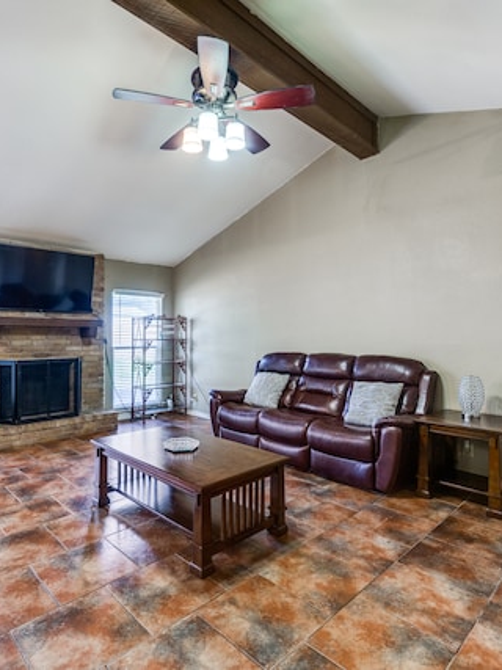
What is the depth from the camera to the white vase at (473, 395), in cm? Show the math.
Edge pixels: (468, 375), (468, 420)
Real size parallel to the image plane ≈ 35.7 cm
Size in pixels = 420 − 375 = 45 px
Focal length ≈ 440 px
Depth = focal length × real size / size in pixels = 440 × 35.7 / 45 = 349.1 cm
